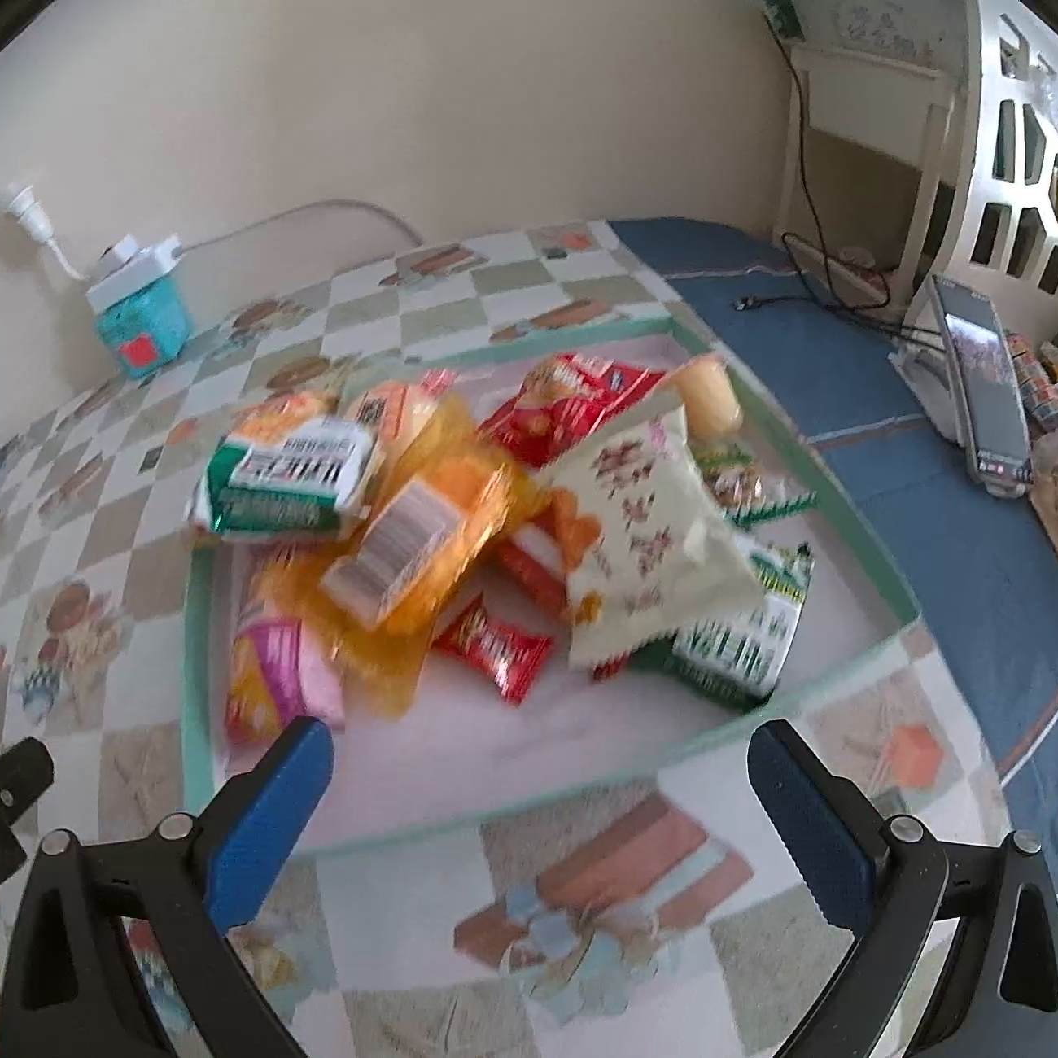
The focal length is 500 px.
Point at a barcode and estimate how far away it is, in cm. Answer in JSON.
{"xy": [421, 519], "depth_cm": 16.5}
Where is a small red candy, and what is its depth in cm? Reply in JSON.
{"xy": [511, 655], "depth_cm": 18.5}
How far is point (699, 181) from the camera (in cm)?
43.8
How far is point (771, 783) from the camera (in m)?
0.089
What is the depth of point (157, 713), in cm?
18.8
